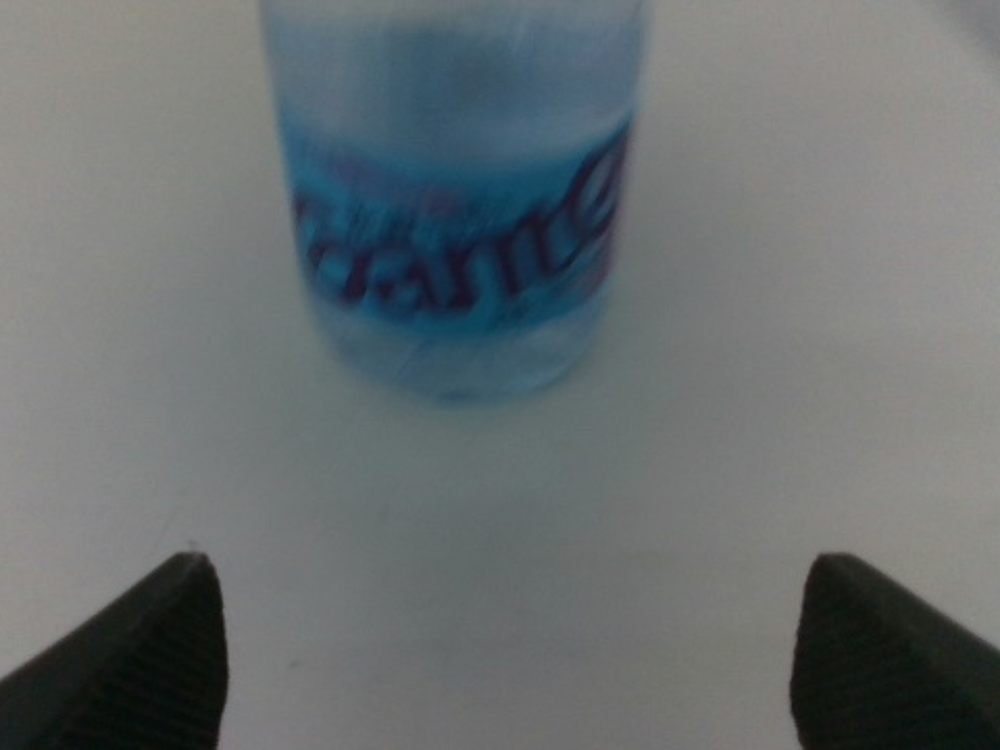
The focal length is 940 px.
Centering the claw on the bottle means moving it 12 millimeters left and 41 millimeters up.
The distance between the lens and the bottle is 157 millimeters.
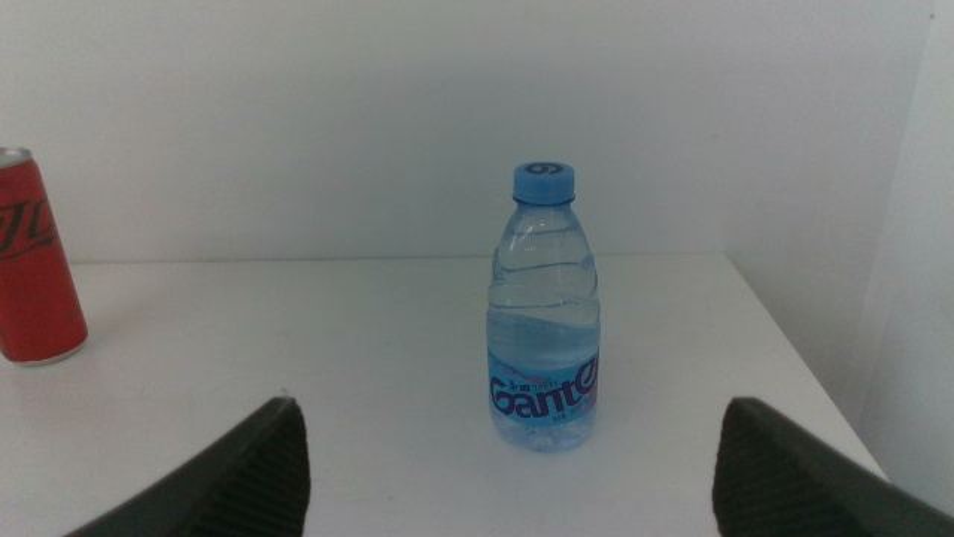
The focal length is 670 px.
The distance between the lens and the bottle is 354 millimeters.
